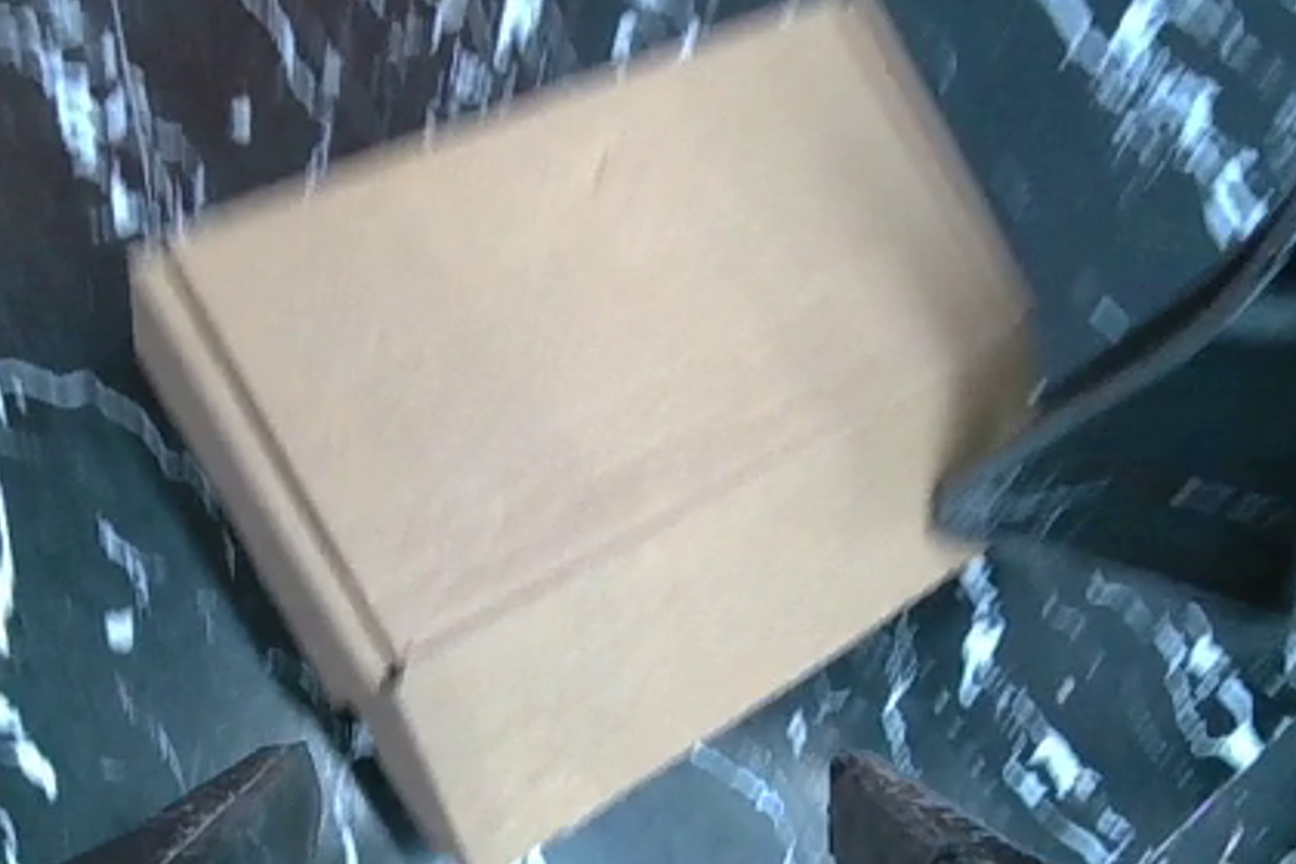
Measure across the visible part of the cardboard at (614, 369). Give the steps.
Actual span ≈ 13.4 cm
Opposite edges: (475, 120), (789, 683)
Span in pixels = √((789 − 475)² + (683 − 120)²) = 645 px
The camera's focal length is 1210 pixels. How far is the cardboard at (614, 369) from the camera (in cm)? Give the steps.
Distance from the camera = focal length × actual span ÷ span in pixels = 1210 × 13.4 ÷ 645 = 25.1 cm
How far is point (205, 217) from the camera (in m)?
0.277
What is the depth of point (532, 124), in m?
0.249
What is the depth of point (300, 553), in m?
0.221
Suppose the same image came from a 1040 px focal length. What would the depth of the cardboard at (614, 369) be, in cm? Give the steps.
Distance from the camera = focal length × actual span ÷ span in pixels = 1040 × 13.4 ÷ 645 = 21.6 cm
